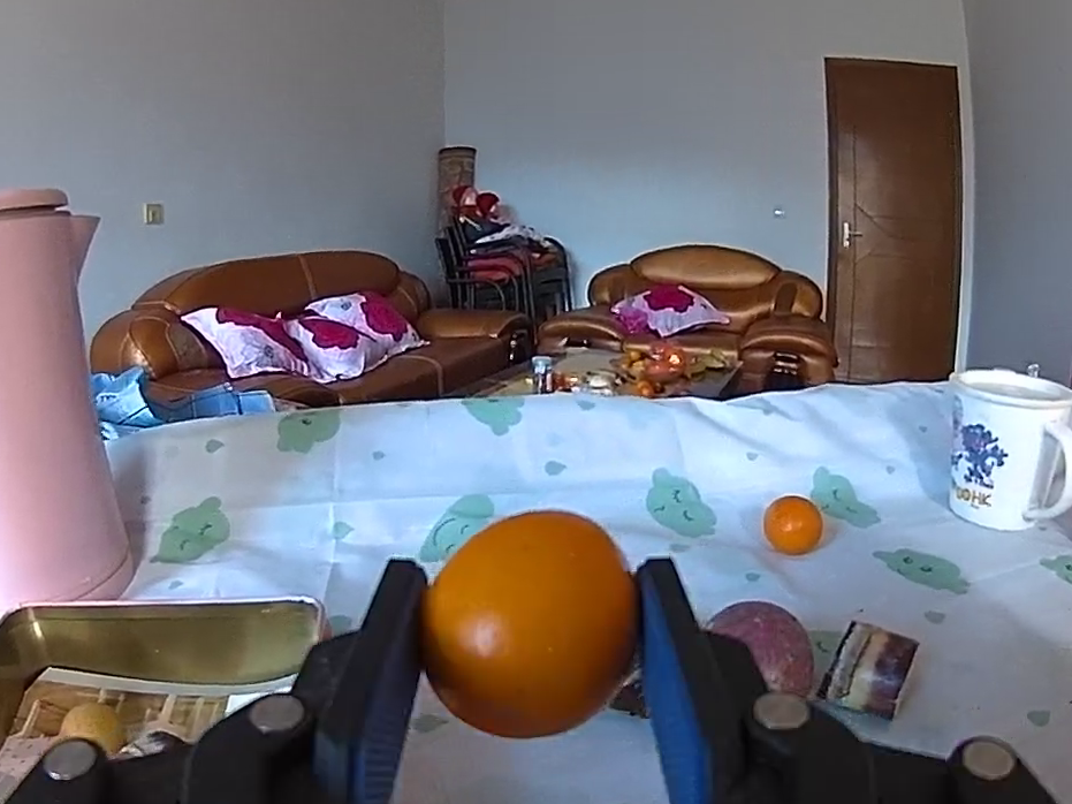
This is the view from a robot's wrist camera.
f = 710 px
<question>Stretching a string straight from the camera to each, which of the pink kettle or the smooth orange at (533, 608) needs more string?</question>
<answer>the pink kettle</answer>
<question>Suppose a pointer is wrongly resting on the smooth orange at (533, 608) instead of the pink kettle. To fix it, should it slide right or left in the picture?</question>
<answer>left</answer>
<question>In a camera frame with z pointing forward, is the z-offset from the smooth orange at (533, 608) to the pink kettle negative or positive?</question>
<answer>positive</answer>
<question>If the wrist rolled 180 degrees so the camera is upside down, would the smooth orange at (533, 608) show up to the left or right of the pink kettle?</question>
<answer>left</answer>
